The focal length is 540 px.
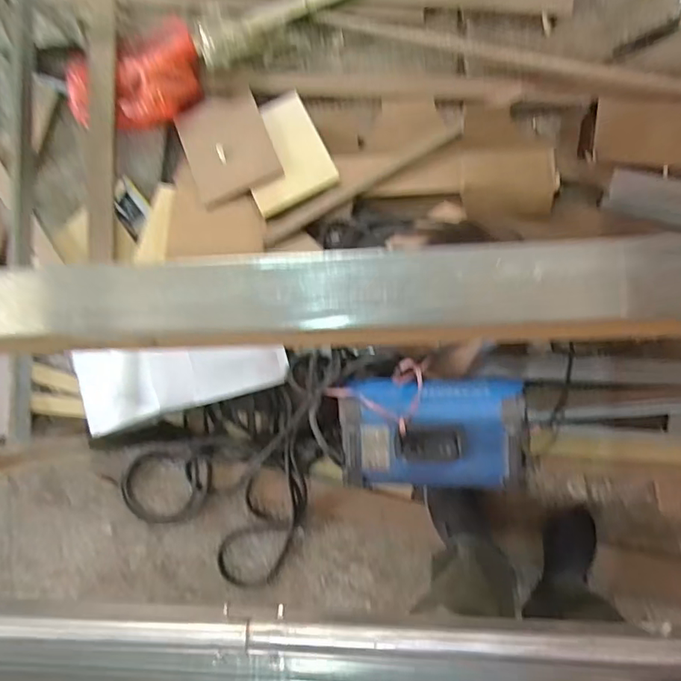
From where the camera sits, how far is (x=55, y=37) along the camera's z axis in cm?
150.2

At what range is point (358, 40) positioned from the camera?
4.039ft

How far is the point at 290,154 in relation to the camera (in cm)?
121.1

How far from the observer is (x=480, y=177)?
3.809 feet

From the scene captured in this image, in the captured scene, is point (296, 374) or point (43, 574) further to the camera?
point (43, 574)

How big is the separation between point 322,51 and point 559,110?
0.55 meters

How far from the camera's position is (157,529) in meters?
1.33

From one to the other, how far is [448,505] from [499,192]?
682 mm

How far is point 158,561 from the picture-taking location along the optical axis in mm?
1326

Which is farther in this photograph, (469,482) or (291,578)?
(291,578)

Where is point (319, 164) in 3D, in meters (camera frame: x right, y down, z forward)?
(-0.046, -0.392, 1.202)

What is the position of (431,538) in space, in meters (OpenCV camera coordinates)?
(0.202, 0.442, 1.202)

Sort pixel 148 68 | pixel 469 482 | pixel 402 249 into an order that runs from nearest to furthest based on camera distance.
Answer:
pixel 469 482
pixel 402 249
pixel 148 68

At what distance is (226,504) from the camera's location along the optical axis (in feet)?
4.26

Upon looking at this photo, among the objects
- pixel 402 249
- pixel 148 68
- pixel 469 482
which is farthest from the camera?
pixel 148 68

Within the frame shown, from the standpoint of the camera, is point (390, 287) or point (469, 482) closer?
point (469, 482)

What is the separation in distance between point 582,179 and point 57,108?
1.25 m

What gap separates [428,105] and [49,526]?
138.5 centimetres

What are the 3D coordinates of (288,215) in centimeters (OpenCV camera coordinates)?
(-11.6, -27.9, 120.2)

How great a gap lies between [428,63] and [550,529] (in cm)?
107.4

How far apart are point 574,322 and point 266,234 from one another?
0.69 meters

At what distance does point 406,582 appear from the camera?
1221mm

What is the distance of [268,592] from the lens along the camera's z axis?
1.30 meters
